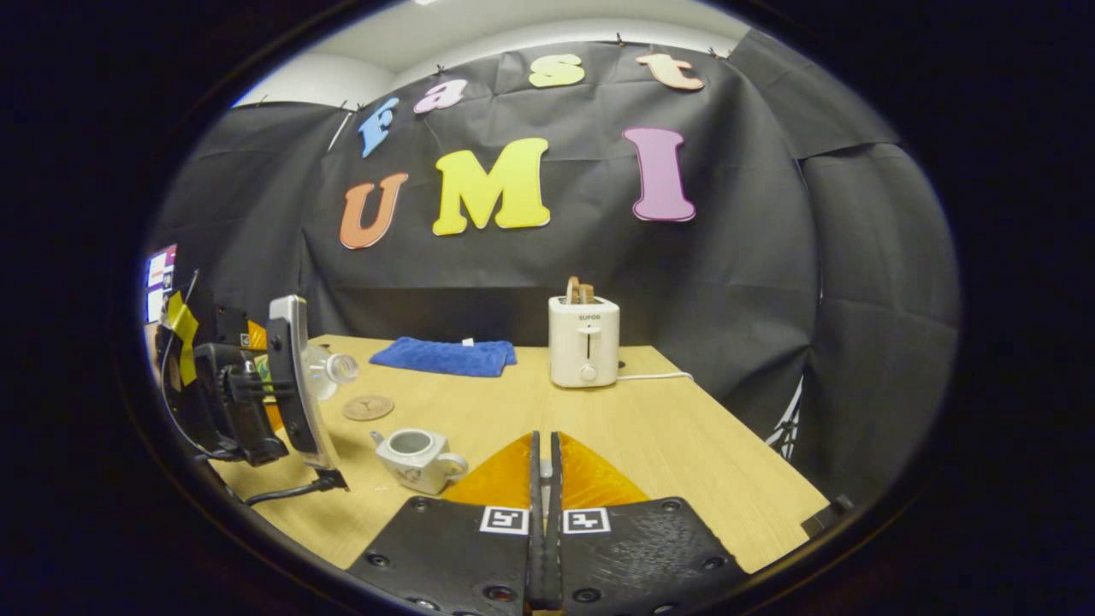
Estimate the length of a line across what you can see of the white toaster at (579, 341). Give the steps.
Physical size ≈ 12.3 cm
Endpoints: (549, 341), (618, 341)
Apparent size = 618 - 549 = 69 px
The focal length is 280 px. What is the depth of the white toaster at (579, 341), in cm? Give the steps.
Distance = focal length × physical size / apparent size = 280 × 12.3 / 69 = 49.9 cm
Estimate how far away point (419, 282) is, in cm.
83.1
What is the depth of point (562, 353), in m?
0.50
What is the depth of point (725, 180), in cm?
51.7
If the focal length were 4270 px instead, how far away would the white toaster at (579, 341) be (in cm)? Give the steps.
Distance = focal length × physical size / apparent size = 4270 × 12.3 / 69 = 761.2 cm
